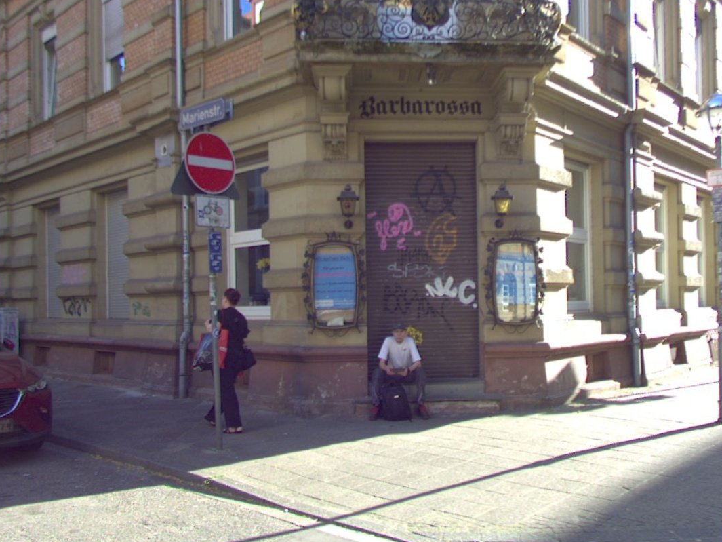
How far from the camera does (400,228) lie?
29.3ft

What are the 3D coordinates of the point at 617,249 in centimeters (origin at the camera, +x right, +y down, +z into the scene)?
(405, -33, 1046)

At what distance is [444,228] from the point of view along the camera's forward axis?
8957 millimetres

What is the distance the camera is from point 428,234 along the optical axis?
8.94 meters

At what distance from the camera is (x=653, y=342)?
1059 centimetres

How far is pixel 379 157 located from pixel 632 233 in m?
4.38

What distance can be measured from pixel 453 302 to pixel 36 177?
10.1m

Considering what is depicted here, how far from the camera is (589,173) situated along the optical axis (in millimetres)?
10496

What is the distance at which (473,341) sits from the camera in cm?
892

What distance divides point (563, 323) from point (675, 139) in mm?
5148

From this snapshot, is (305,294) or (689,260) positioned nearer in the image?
(305,294)

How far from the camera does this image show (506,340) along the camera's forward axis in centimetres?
845

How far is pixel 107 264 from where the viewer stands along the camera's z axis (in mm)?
12955

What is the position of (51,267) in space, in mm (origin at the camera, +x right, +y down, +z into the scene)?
(-6532, -61, 14732)

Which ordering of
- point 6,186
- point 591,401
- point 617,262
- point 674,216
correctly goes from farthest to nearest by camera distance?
point 6,186
point 674,216
point 617,262
point 591,401

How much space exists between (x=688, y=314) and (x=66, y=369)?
1172 centimetres

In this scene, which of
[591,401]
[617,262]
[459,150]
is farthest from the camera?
[617,262]

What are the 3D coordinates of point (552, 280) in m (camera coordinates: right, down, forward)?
(2.54, 0.12, 8.81)

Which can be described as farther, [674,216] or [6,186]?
[6,186]

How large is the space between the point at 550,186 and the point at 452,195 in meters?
1.31

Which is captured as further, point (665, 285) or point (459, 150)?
point (665, 285)

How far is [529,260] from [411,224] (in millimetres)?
1606

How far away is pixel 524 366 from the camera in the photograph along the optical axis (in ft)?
27.9
